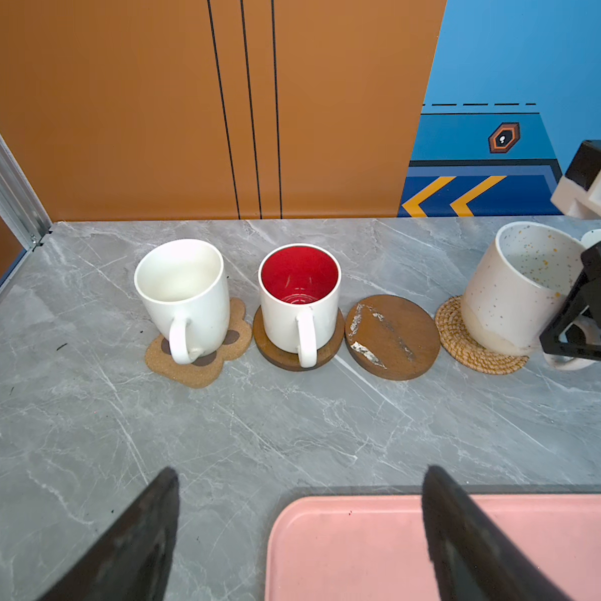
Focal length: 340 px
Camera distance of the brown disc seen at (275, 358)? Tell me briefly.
Estimated at 0.371 meters.
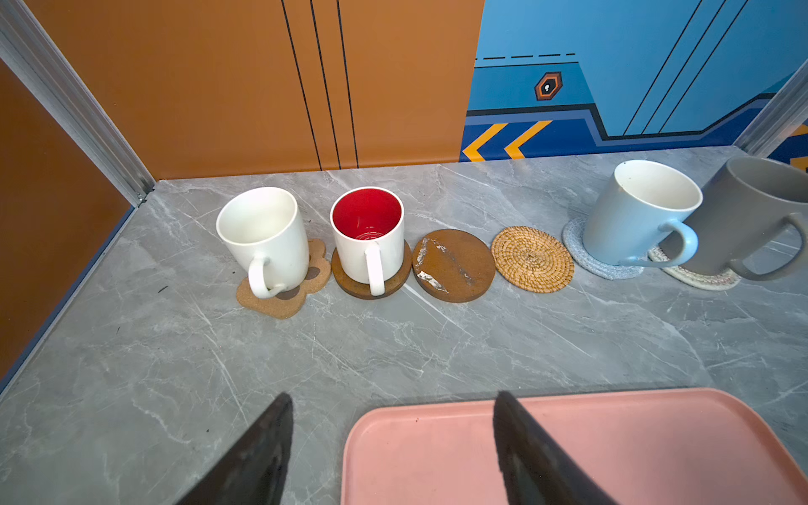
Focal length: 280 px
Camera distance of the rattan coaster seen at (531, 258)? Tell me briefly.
Estimated at 0.386 meters.
